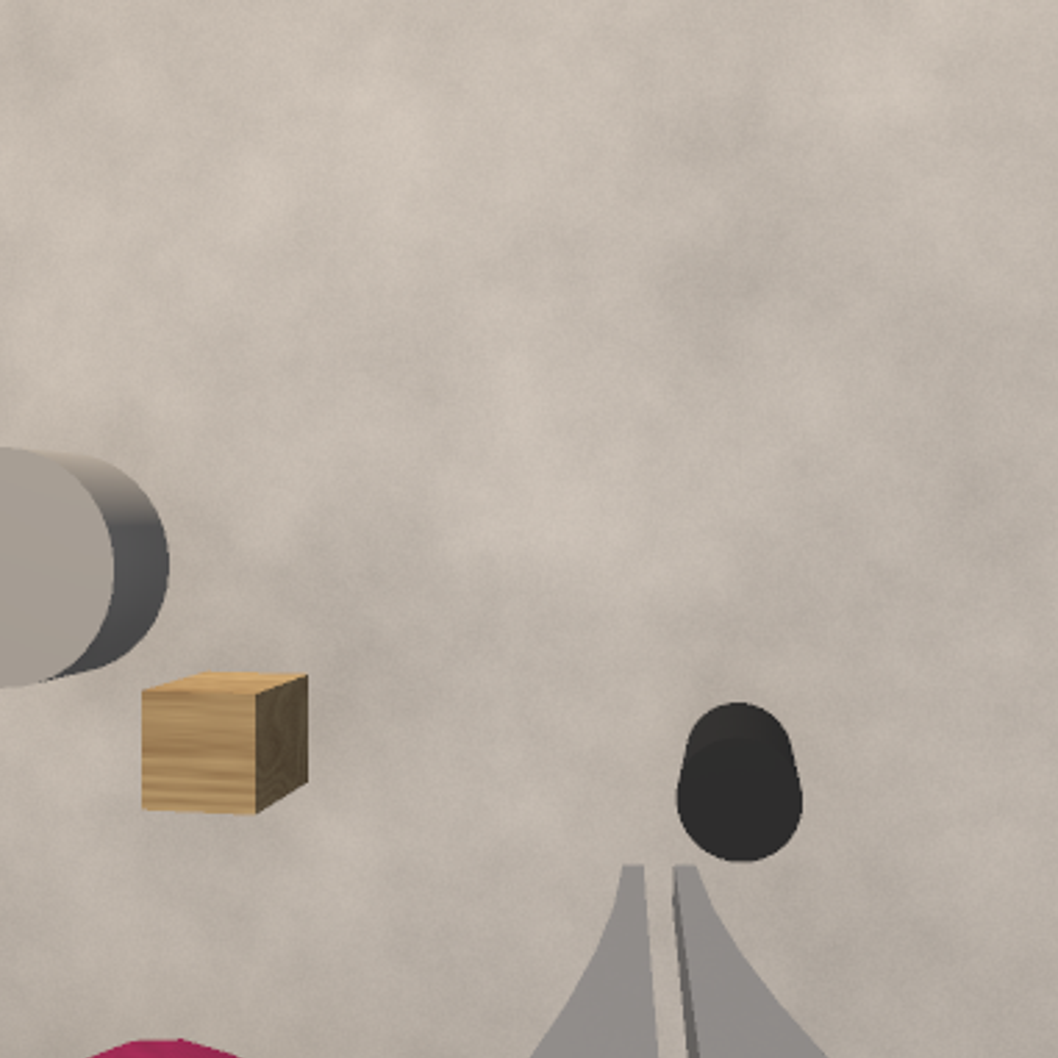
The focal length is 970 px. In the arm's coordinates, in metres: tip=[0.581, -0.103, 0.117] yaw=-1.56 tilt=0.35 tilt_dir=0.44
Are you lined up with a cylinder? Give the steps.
Cylinder: at (740, 784)
Spot straight below the gripper: (684, 757)
Offset right in the picture ~ 0.012 m
Offset up in the picture ~ 0.004 m
Picture right, in the arm's axes = (cos(yaw), sin(yaw)) = (cos(-1.56), sin(-1.56)) = (0.011, -1.000)
Picture up, in the arm's axes = (-sin(yaw), cos(yaw)) = (1.000, 0.011)
Move = offset right * picture right + offset up * picture up = 0.012 * (0.011, -1.000) + 0.004 * (1.000, 0.011) = (0.004, -0.012) m
Target = tip + move = (0.581, -0.103) + (0.004, -0.012) = (0.585, -0.115) m
Distance to move = sqrt(0.004**2 + (-0.012)**2) = 0.013 m
Lined up (within 0.02 m)? 0.013 < 0.02, so yes
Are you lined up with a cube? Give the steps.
Cube: at (223, 742)
Spot straight below the gripper: (684, 757)
Offset right in the picture ~ -0.093 m
Offset up in the picture ~ 0.005 m
Picture right, in the arm's axes = (cos(yaw), sin(yaw)) = (cos(-1.56), sin(-1.56)) = (0.011, -1.000)
Picture up, in the arm's axes = (-sin(yaw), cos(yaw)) = (1.000, 0.011)
Move = offset right * picture right + offset up * picture up = -0.093 * (0.011, -1.000) + 0.005 * (1.000, 0.011) = (0.004, 0.093) m
Target = tip + move = (0.581, -0.103) + (0.004, 0.093) = (0.585, -0.010) m
Distance to move = sqrt(0.004**2 + 0.093**2) = 0.093 m
Lined up (within 0.02 m)? 0.093 >= 0.02, so no
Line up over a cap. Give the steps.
Cap: at (31, 565)
Spot straight below the gripper: (684, 757)
Offset right in the picture ~ -0.139 m
Offset up in the picture ~ 0.039 m
Picture right, in the arm's axes = (cos(yaw), sin(yaw)) = (cos(-1.56), sin(-1.56)) = (0.011, -1.000)
Picture up, in the arm's axes = (-sin(yaw), cos(yaw)) = (1.000, 0.011)
Move = offset right * picture right + offset up * picture up = -0.139 * (0.011, -1.000) + 0.039 * (1.000, 0.011) = (0.037, 0.139) m
Target = tip + move = (0.581, -0.103) + (0.037, 0.139) = (0.618, 0.036) m
Distance to move = sqrt(0.037**2 + 0.139**2) = 0.144 m
Already lined up (within 0.02 m)? 0.144 >= 0.02, so no
